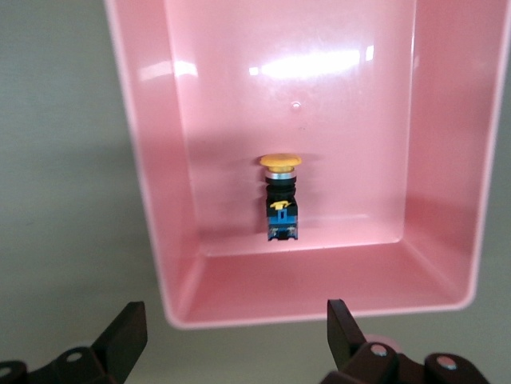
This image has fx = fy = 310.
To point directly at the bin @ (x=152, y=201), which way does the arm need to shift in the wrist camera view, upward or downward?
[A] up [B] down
[A] up
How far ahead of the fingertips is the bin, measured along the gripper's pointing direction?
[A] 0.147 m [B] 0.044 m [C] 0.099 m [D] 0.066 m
[D] 0.066 m
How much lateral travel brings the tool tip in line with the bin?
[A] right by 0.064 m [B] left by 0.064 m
[B] left by 0.064 m
